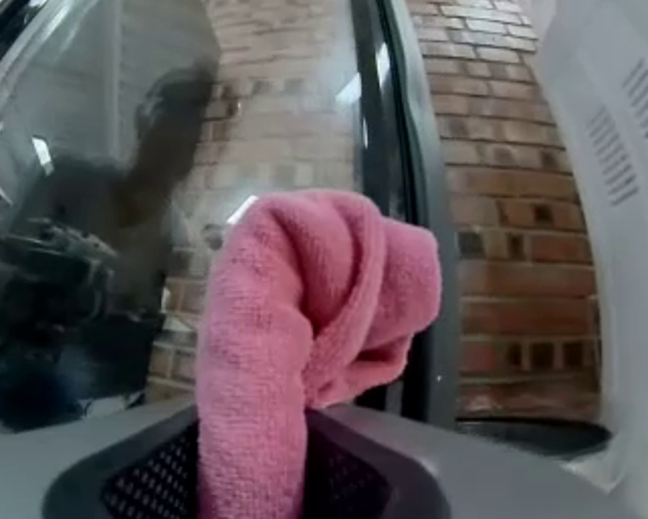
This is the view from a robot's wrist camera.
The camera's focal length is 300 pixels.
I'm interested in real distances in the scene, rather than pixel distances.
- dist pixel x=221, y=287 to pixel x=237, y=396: 2.9 cm
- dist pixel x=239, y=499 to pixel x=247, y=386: 3.1 cm
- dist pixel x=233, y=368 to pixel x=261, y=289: 2.2 cm
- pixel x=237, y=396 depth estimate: 7.1 cm
